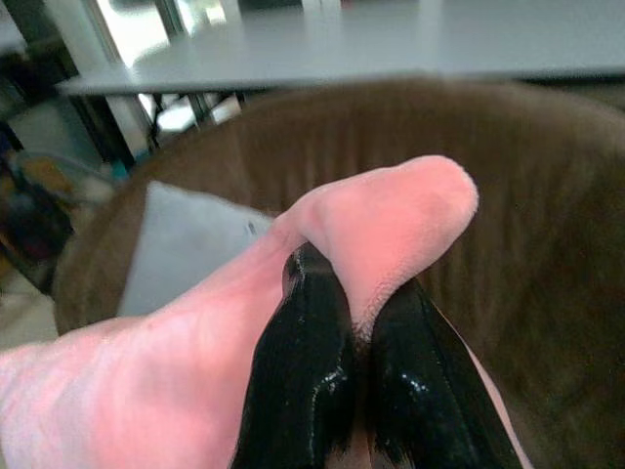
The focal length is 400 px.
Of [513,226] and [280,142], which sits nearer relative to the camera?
[513,226]

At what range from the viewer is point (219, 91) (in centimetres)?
76.6

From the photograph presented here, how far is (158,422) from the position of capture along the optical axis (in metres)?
0.11

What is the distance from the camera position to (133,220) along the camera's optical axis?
0.55 metres

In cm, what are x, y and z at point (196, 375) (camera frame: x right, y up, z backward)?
(-3.1, -3.8, -10.6)

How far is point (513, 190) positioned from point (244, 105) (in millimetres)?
415

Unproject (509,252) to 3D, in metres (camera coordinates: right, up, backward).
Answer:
(0.235, -0.024, -0.476)

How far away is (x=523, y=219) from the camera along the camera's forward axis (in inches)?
18.20

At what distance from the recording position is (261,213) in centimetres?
58.7

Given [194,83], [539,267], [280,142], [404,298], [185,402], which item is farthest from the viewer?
[194,83]

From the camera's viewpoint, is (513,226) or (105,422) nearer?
(105,422)

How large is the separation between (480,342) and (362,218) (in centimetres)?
51.6

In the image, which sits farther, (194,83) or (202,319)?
(194,83)

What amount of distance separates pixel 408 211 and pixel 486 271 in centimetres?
47.1

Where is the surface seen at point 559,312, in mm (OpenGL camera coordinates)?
(270, -88, -435)

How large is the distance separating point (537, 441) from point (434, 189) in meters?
0.53

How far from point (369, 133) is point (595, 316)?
0.34 m

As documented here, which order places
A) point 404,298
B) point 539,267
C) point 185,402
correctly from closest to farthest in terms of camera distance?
point 404,298 → point 185,402 → point 539,267

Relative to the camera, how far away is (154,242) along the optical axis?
19.25 inches

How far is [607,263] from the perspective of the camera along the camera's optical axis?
39.7cm

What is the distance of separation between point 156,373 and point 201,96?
0.77m

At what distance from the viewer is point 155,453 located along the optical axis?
0.347 ft

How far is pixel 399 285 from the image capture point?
0.227ft
